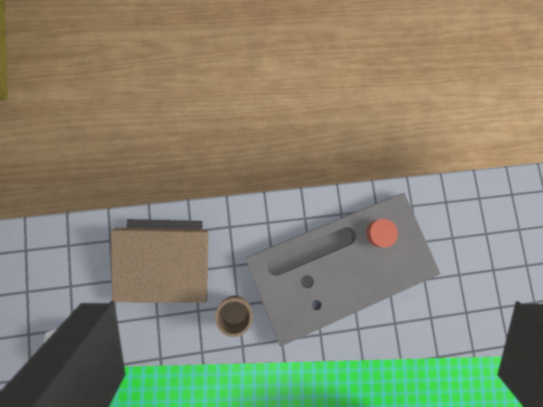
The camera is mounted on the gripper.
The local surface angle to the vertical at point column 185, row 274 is 75 deg.
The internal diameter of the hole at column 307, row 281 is 1.4 centimeters.
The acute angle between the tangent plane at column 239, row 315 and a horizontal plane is 1 deg.
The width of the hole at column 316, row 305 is 1.0 centimeters.
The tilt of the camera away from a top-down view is 9 deg.
